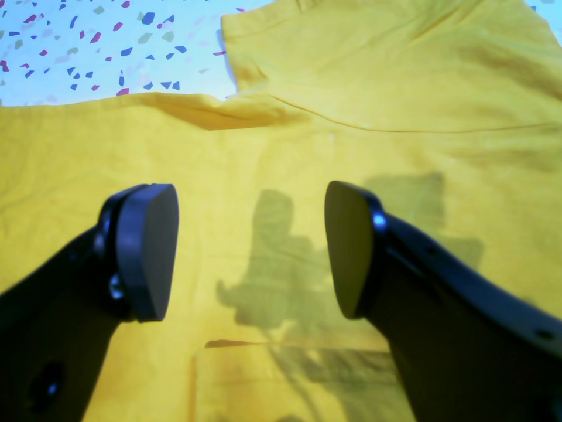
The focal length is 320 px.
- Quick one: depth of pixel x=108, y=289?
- around 3.1 in
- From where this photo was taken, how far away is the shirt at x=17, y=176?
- around 10.2 in
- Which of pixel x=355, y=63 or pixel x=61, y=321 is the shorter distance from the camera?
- pixel x=61, y=321
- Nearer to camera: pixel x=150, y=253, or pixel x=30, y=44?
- pixel x=150, y=253
